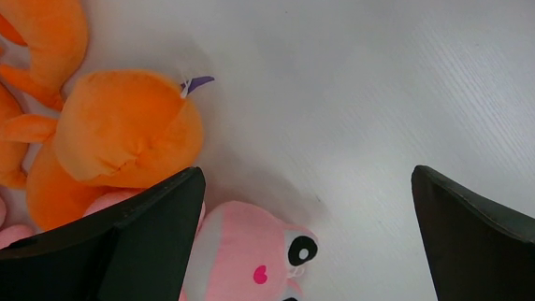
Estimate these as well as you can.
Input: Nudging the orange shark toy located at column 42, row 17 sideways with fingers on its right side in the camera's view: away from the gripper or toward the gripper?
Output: Away from the gripper.
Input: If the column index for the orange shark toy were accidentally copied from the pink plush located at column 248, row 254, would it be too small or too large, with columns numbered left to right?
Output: Too large.
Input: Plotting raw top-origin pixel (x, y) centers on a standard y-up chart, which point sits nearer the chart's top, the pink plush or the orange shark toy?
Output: The pink plush.
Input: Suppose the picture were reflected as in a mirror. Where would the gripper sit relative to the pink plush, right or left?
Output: Left.
